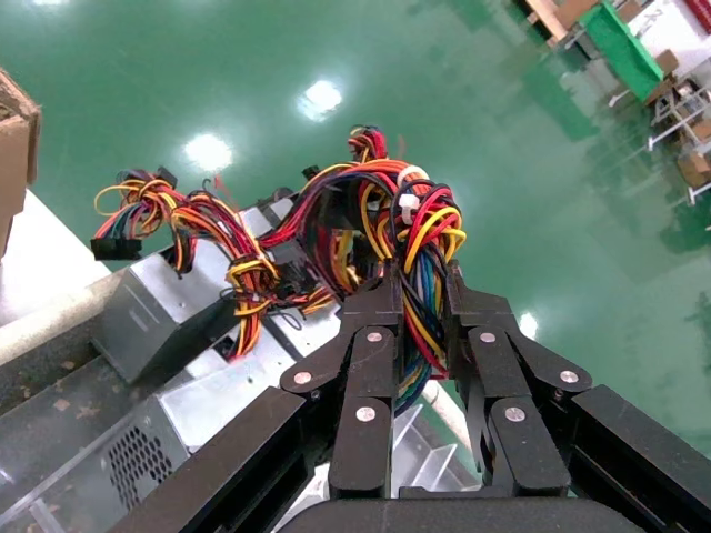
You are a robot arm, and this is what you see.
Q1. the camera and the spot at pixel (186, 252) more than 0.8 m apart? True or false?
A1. false

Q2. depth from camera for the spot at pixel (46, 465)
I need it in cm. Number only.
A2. 46.1

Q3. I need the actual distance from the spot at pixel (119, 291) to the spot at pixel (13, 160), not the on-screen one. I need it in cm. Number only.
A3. 15.6

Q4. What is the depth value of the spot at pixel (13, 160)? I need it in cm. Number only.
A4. 46.3

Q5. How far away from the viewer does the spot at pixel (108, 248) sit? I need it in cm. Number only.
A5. 46.6

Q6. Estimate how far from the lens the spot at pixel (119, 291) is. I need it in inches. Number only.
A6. 17.7

